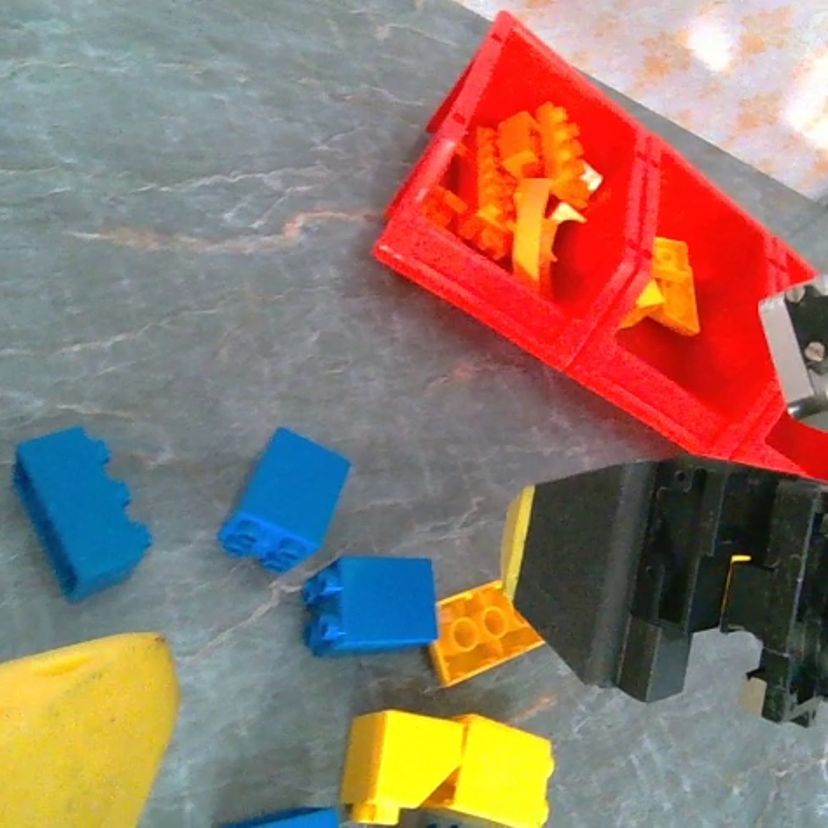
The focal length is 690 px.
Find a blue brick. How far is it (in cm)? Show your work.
Position in the image: (280, 521)
Edges: (259, 560), (317, 444)
Apparent size = sqrt((317 - 259)**2 + (560 - 444)**2) = 130 px
True size ~ 4.8 cm
Distance from the camera = focal length * true size / apparent size = 690 * 4.8 / 130 = 25.5 cm
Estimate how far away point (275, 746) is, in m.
0.241
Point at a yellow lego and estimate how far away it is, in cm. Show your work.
Position in the image: (484, 631)
Edges: (461, 593), (493, 665)
Apparent size = sqrt((493 - 461)**2 + (665 - 593)**2) = 79 px
True size ~ 3.2 cm
Distance from the camera = focal length * true size / apparent size = 690 * 3.2 / 79 = 27.9 cm
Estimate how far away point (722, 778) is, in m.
0.350
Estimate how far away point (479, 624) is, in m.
0.285
